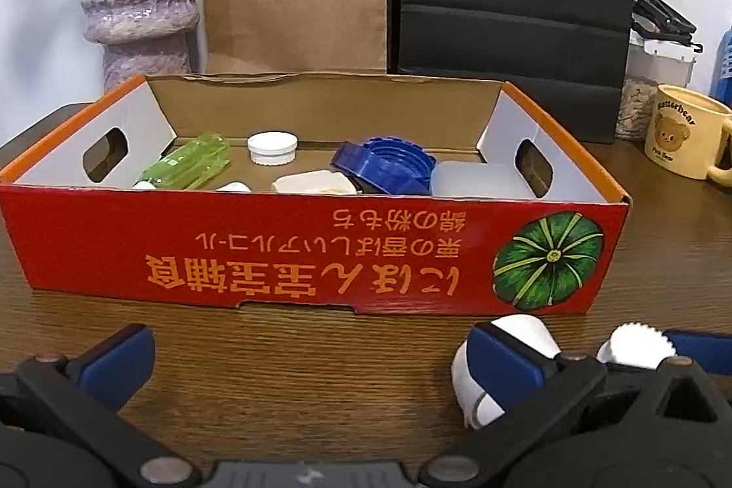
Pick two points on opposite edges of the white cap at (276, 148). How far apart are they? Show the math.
Real span ≈ 4.0 cm
Endpoints: (248, 148), (296, 148)
Apparent span = 296 − 248 = 48 px
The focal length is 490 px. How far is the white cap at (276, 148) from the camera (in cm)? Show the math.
Depth = focal length × real span ÷ apparent span = 490 × 4.0 ÷ 48 = 40.8 cm
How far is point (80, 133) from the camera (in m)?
0.306
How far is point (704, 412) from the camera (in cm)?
6.6
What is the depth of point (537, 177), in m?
0.309
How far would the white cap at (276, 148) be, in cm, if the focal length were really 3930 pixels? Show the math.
Depth = focal length × real span ÷ apparent span = 3930 × 4.0 ÷ 48 = 327.5 cm
